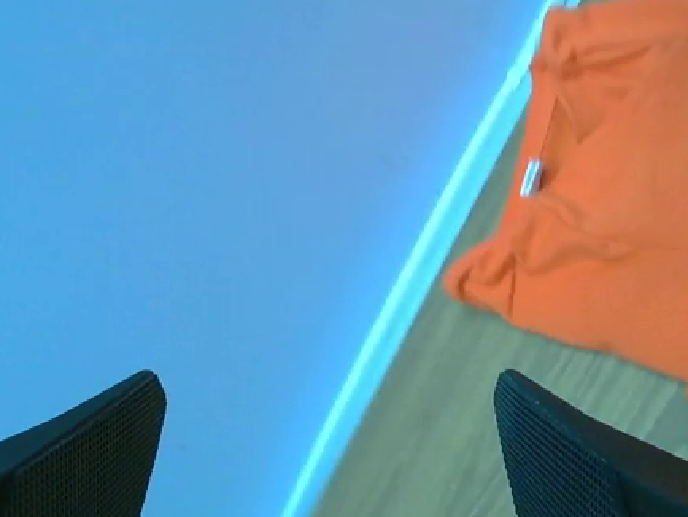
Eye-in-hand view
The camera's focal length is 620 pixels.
The actual distance between point (131, 32) and point (97, 277) is close to 171 mm.
Measured point to point, point (369, 487) and point (496, 21) are 395 mm apart.
Point (369, 487) lies at roughly 512 mm from the camera.
The z-distance from the camera to point (313, 508) is 572 mm.
The real-world distance between point (483, 123) and point (388, 320) is approximately 189 mm.
